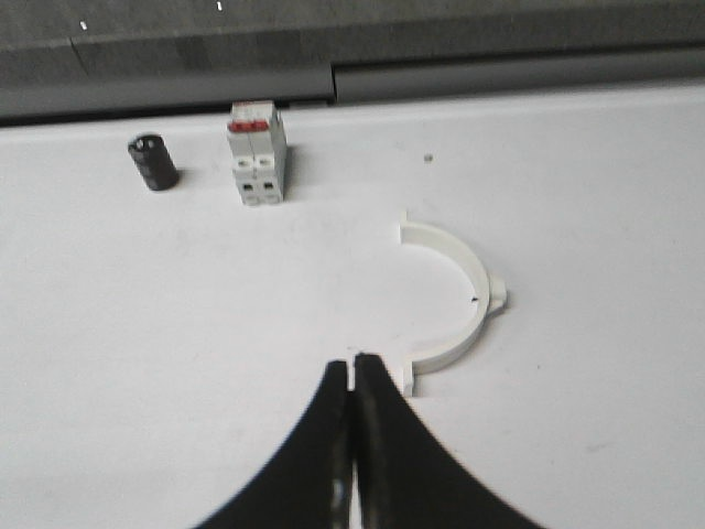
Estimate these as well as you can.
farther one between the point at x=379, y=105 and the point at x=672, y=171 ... point at x=379, y=105
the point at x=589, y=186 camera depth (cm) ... 45.6
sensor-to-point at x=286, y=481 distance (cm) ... 7.1
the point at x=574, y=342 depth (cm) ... 36.7
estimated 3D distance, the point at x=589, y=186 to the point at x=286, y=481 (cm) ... 44.6
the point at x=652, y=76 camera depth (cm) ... 54.1
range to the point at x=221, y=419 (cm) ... 35.2
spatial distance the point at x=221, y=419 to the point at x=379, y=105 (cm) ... 34.6
